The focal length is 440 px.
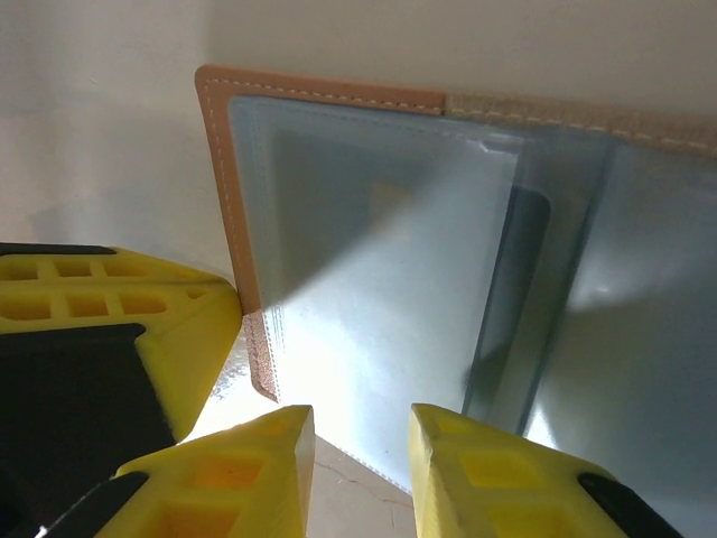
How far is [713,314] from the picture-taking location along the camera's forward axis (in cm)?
6.4

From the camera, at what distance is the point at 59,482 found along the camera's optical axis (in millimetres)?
96

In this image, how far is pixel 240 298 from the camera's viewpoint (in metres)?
0.133

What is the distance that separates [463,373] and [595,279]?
0.109 ft

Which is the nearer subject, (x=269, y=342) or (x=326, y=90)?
(x=326, y=90)

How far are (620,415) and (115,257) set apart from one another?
0.419 feet

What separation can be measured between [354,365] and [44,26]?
0.453ft

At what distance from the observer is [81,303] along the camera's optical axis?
103 millimetres

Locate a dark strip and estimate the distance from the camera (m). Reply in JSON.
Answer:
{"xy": [518, 281], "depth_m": 0.076}

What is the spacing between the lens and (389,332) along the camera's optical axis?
0.324 feet

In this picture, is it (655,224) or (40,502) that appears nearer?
(655,224)

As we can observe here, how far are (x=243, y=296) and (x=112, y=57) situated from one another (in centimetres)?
7.6

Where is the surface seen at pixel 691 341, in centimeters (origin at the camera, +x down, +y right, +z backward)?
(1.1, 5.1, -6.7)

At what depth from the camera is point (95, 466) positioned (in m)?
0.100

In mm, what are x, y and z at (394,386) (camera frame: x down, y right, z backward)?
(28, 9, -107)

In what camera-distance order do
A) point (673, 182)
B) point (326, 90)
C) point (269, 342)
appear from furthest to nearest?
point (269, 342) > point (326, 90) > point (673, 182)

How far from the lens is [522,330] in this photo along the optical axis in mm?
80

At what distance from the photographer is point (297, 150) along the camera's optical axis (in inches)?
3.66
